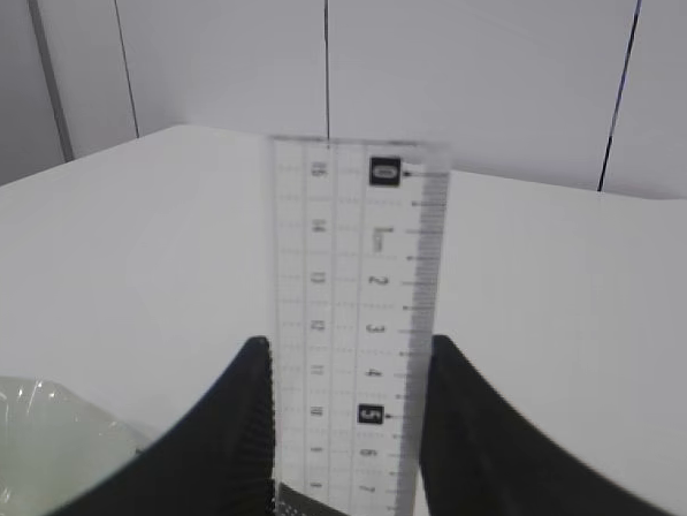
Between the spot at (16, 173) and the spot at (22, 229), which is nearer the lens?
the spot at (22, 229)
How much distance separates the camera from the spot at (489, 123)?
74.8 cm
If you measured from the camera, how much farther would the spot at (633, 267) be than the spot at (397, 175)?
45.0 cm
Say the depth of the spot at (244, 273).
53.3 cm
